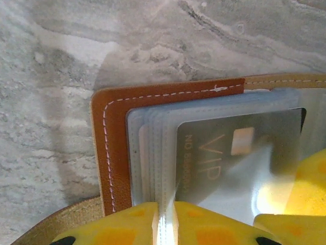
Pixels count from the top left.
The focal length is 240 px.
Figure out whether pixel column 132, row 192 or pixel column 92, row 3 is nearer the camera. pixel column 92, row 3
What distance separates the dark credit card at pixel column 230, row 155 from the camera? 0.088 metres
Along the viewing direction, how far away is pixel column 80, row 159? 0.082 metres
